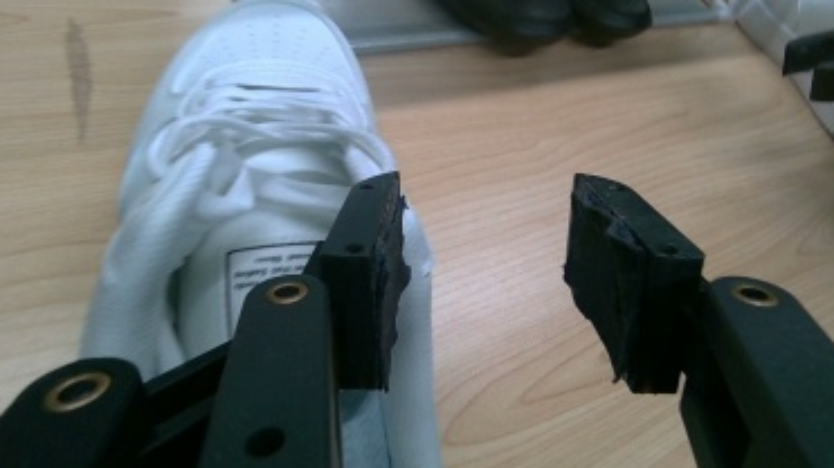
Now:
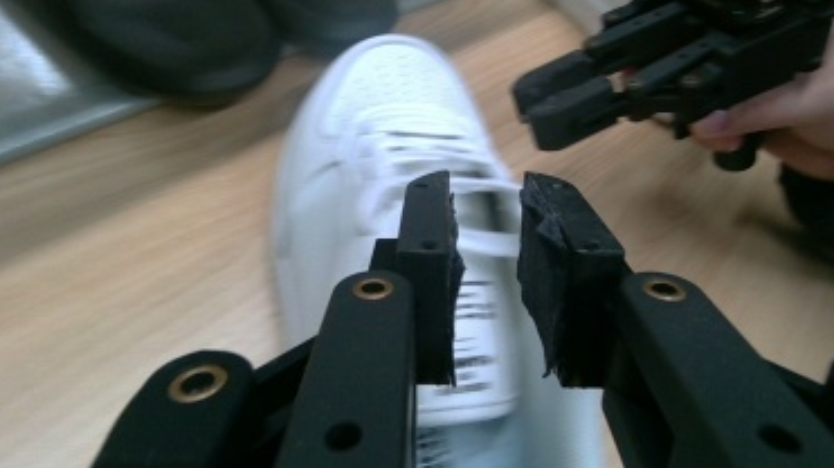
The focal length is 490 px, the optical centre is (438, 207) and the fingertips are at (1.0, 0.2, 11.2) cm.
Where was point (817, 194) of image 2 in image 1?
out of view
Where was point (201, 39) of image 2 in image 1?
[522, 2]
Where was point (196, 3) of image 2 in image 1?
out of view
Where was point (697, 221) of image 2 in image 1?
out of view
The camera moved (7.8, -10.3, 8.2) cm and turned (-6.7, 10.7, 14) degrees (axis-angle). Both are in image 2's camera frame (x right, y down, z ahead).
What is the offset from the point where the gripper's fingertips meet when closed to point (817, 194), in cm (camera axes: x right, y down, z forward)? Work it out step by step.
Match in image 1: out of view, so can't triangulate
Estimated depth ~ 28.0 cm
Right of the camera ~ 21.9 cm
Down from the camera ~ -0.7 cm
Offset = (right, down, depth) - fingertips = (21.9, -0.7, 28.0) - (1.0, 0.2, 11.2) = (20.9, -0.9, 16.8) cm
Between the fingers? no
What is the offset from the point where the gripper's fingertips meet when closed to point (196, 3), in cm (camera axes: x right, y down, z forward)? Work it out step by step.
Match in image 1: out of view, so can't triangulate
Estimated depth ~ 25.6 cm
Right of the camera ~ -12.8 cm
Down from the camera ~ -10.8 cm
Offset = (right, down, depth) - fingertips = (-12.8, -10.8, 25.6) - (1.0, 0.2, 11.2) = (-13.8, -11.0, 14.4) cm
Between the fingers? no
